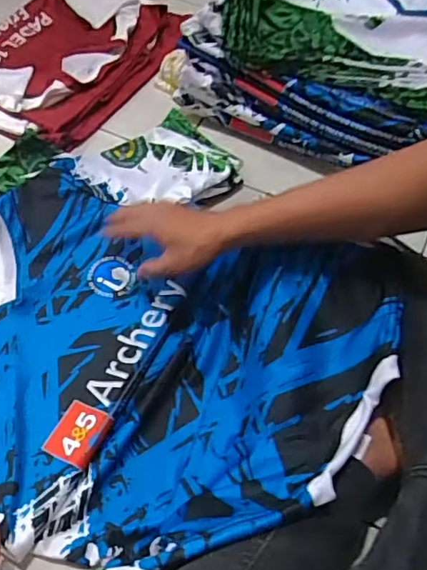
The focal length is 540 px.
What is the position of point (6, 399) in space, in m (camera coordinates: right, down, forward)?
(-0.248, 0.138, 0.604)

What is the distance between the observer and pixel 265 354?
594 millimetres

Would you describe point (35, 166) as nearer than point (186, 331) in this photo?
No

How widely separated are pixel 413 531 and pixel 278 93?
611 mm

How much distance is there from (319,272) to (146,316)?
8.76 inches

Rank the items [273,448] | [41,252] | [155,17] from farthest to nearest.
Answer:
[155,17] > [41,252] > [273,448]

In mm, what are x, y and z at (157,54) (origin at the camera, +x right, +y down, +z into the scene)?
(-102, -381, 958)

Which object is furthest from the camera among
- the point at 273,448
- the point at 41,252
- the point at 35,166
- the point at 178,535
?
the point at 35,166

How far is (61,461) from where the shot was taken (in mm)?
574

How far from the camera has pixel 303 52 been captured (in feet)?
2.685

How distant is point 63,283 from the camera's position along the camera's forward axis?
2.327 feet

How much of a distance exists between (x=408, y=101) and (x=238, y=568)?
62.9 centimetres

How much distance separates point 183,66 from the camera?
86.2 cm

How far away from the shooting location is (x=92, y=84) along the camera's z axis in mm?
923

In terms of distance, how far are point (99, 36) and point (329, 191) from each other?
2.069ft

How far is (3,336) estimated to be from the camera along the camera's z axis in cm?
64.8

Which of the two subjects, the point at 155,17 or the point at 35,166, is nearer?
the point at 35,166

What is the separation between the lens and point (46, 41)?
972 millimetres

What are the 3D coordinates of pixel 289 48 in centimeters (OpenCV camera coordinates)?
(9.9, -32.4, 82.2)

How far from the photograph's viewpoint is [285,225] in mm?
590

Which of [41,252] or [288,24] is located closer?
[41,252]

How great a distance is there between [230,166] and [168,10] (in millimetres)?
397

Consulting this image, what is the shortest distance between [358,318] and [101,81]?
23.99 inches
